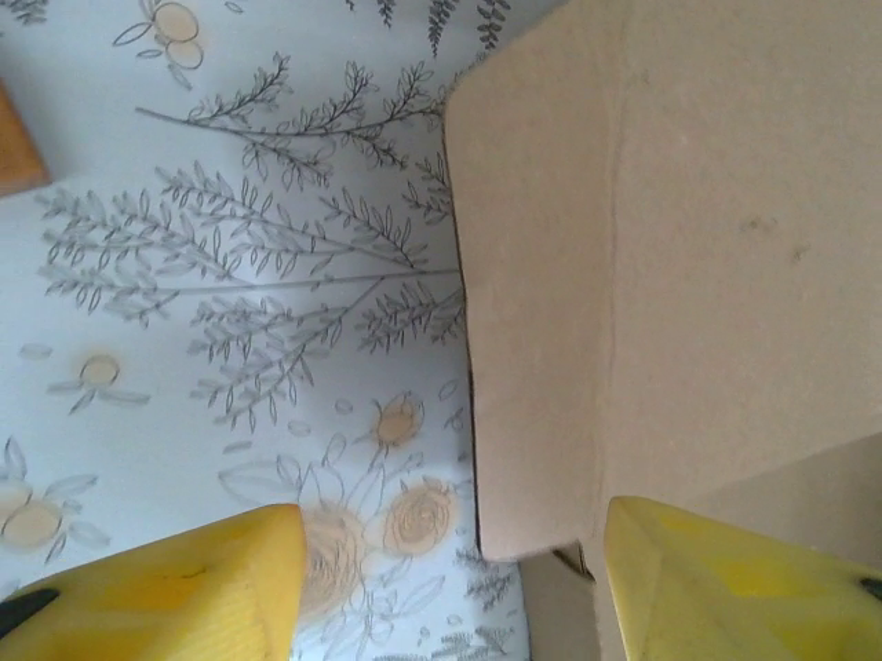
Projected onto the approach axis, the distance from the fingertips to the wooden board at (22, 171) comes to 4.9 cm.
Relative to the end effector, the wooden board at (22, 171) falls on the left.
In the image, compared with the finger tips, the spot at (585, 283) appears higher.
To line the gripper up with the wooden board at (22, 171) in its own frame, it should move 9.4 cm to the left and 5.3 cm up.
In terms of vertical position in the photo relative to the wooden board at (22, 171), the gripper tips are further down.
